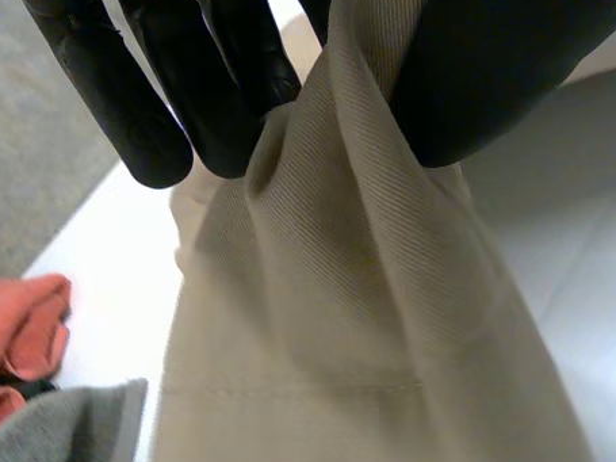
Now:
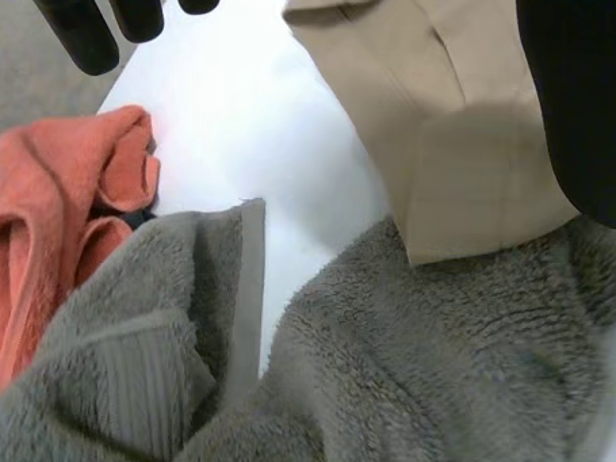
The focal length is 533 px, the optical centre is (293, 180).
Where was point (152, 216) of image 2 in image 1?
[50, 387]
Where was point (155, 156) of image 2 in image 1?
[66, 325]
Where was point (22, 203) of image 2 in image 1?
out of view
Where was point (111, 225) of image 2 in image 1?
[7, 396]
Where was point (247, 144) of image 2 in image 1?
[143, 325]
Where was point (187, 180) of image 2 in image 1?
[87, 354]
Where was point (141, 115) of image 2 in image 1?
[62, 284]
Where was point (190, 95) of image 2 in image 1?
[107, 270]
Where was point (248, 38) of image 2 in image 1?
[162, 227]
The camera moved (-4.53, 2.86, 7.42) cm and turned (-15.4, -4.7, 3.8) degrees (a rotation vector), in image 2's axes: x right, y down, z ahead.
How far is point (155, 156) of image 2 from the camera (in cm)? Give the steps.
Same point in image 1: (66, 325)
Lens distortion: small
Without the rotation = (66, 325) rotated by (15.4, 4.7, -3.8) degrees = (128, 189)
Shift in y = 189 - 156 = 33 px
Pixels from centre = 189 - 180 = 9 px
Depth = (focal length · move down - pixels from centre · move ahead) / shift = (533 · 2.86 - 9 · 7.42) / 33 = (1524.38 - 66.78) / 33 = 1457.6 / 33 = 44.2 cm
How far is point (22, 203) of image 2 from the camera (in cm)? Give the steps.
Same point in image 1: out of view, so can't triangulate
Estimated depth ≈ 31.0 cm
